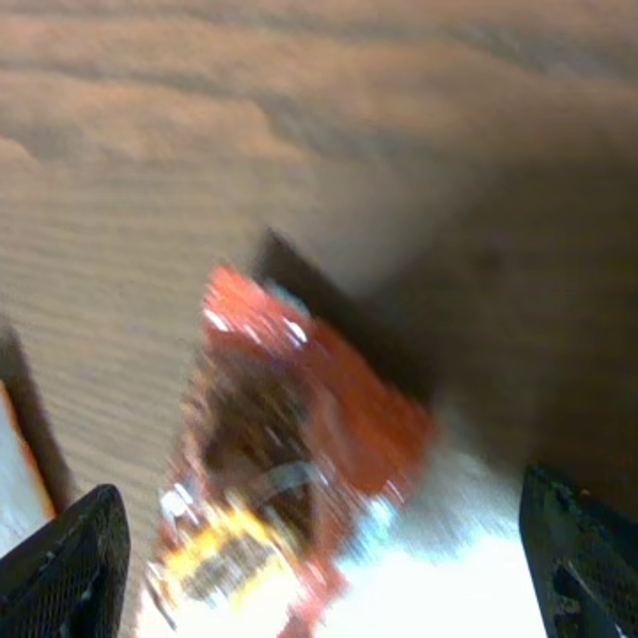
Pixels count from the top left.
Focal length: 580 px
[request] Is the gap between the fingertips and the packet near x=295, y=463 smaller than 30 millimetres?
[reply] yes
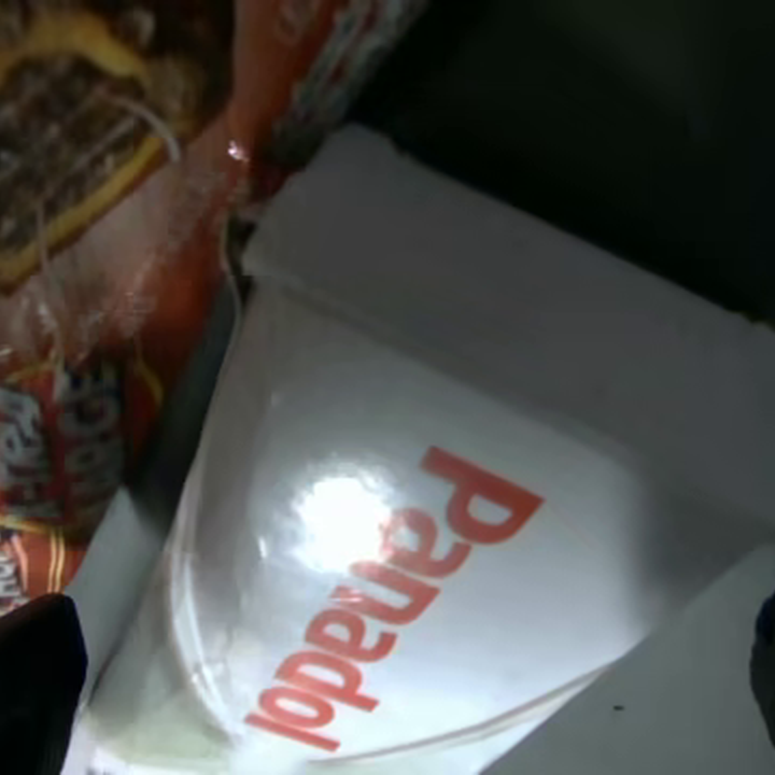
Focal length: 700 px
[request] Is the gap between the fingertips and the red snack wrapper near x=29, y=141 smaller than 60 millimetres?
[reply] no
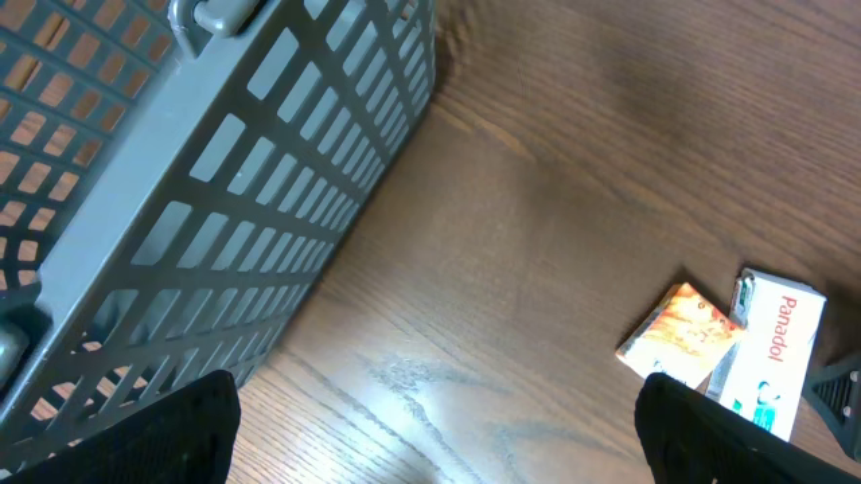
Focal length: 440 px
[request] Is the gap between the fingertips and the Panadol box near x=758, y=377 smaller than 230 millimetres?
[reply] no
